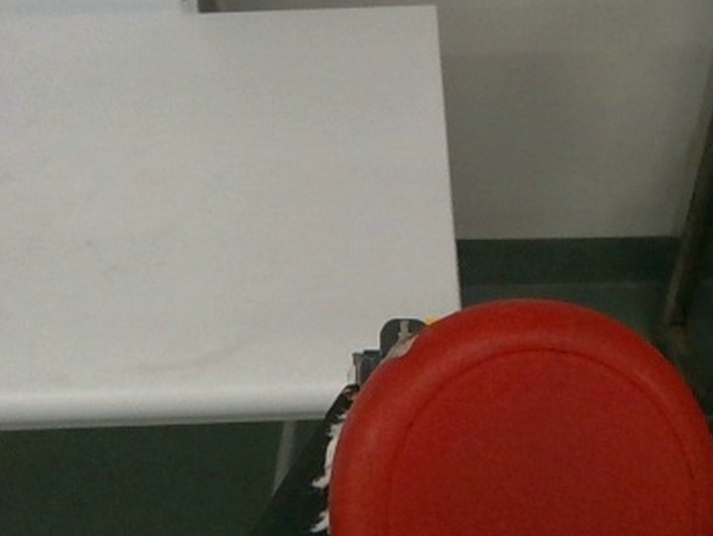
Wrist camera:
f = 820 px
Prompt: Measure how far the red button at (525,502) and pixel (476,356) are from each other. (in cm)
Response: ~1.2 cm

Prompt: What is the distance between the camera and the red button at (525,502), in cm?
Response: ~6.6 cm

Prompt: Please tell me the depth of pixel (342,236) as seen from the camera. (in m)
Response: ~0.580 m

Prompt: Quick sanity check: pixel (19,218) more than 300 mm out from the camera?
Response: yes

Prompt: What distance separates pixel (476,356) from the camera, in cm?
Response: ~6.9 cm

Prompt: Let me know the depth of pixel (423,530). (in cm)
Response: ~6.6 cm

